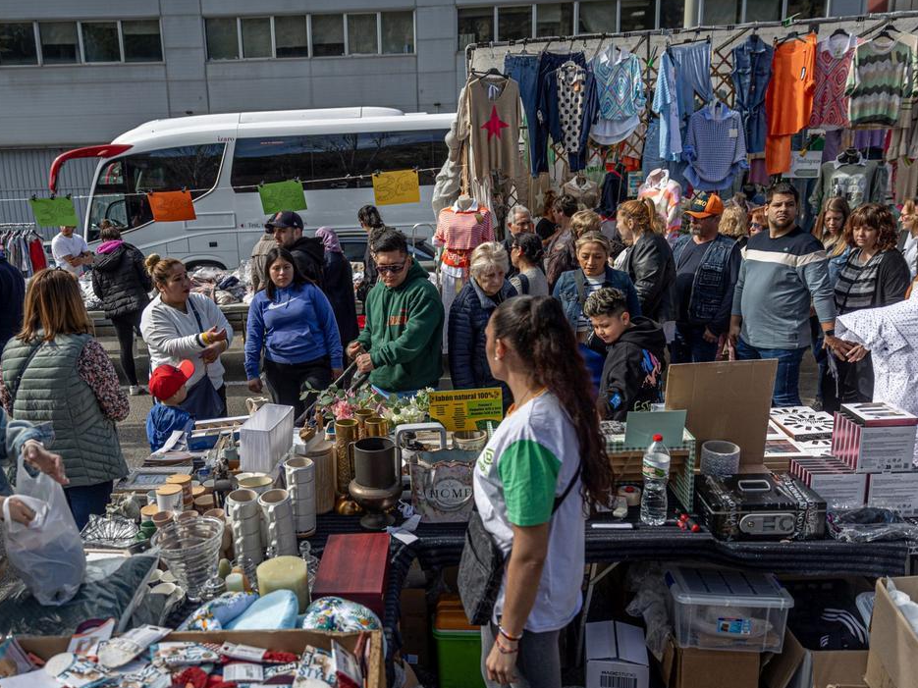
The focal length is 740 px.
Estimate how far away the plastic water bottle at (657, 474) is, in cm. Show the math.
Edge pixels: (658, 433), (652, 526)
Real size ≈ 35.0 cm
Apparent size = √((658 − 652)² + (526 − 433)²) = 93 px
Depth = focal length × real size ÷ apparent size = 740 × 35.0 ÷ 93 = 278.5 cm
